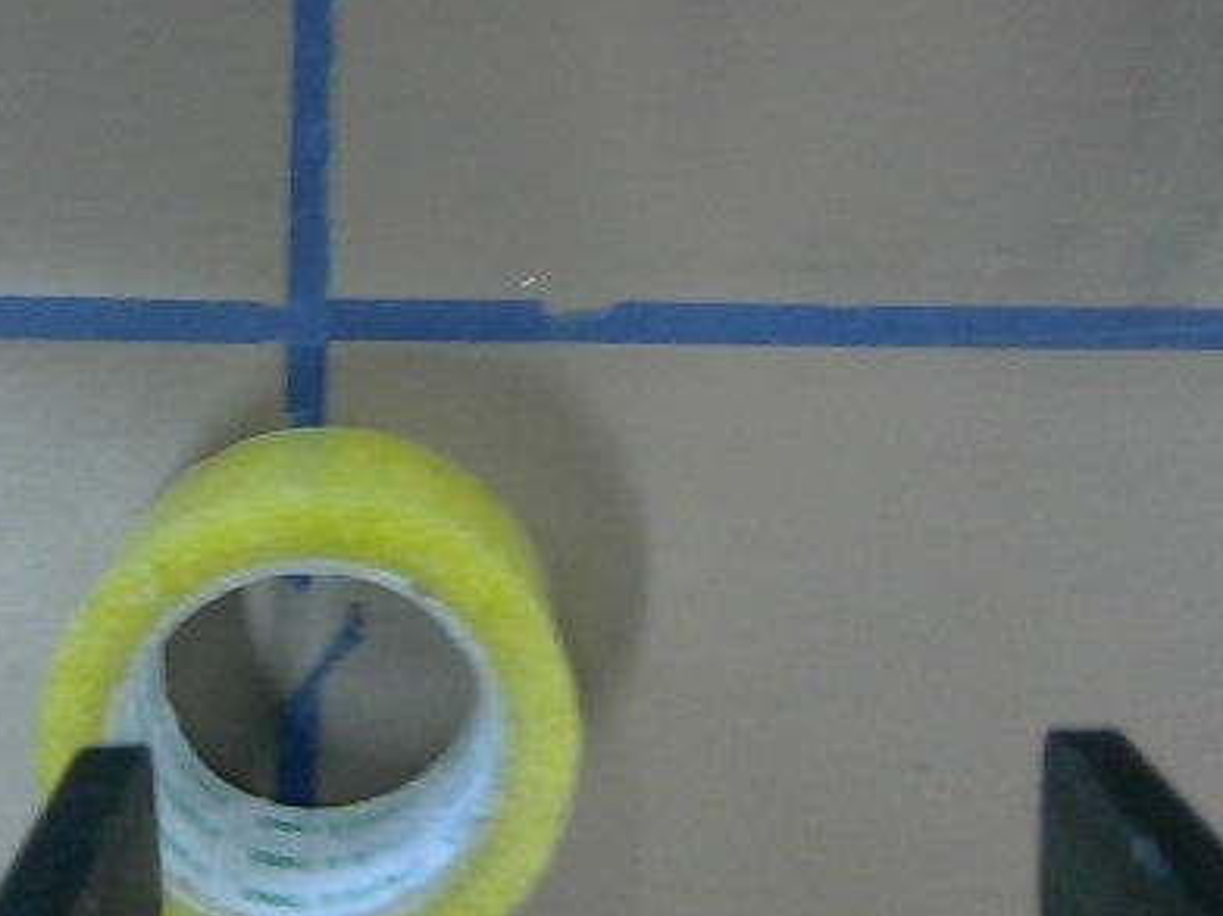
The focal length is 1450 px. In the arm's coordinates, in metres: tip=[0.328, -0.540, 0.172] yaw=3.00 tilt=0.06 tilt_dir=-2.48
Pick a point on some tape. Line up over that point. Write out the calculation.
Tape: at (355, 898)
Where the gripper would land: (506, 454)
Gap right in the picture ≈ -0.036 m
Gap up in the picture ≈ -0.090 m
Picture right, in the arm's axes = (cos(yaw), sin(yaw)) = (cos(3.00), sin(3.00)) = (-0.990, 0.141)
Picture up, in the arm's axes = (-sin(yaw), cos(yaw)) = (-0.141, -0.990)
Move = gap right × picture right + gap up × picture up = -0.036 × (-0.990, 0.141) + (-0.090) × (-0.141, -0.990) = (0.048, 0.084) m
Target = tip + move = (0.328, -0.540) + (0.048, 0.084) = (0.376, -0.456) m
Distance to move = √(0.048² + 0.084²) = 0.097 m
Lined up before moving (within 0.02 m)? 0.097 ≥ 0.02, so no
